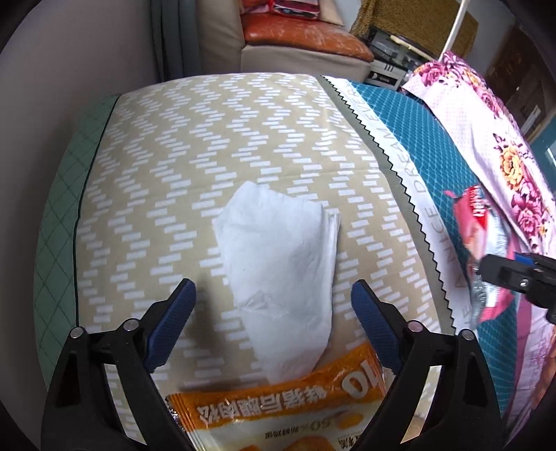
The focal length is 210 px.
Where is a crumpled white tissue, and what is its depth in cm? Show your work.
Location: (281, 264)
Opposite edges: (227, 280), (332, 288)
Size in the image = √((332 − 227)² + (288 − 280)²) = 105 px
Physical size ≈ 6.8 cm
Depth = focal length × physical size ÷ size in the image = 210 × 6.8 ÷ 105 = 13.6 cm
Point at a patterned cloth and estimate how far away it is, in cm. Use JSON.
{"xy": [215, 146], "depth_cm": 17.1}
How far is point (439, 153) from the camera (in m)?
0.23
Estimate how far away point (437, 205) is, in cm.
18.2
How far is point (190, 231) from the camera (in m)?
0.14
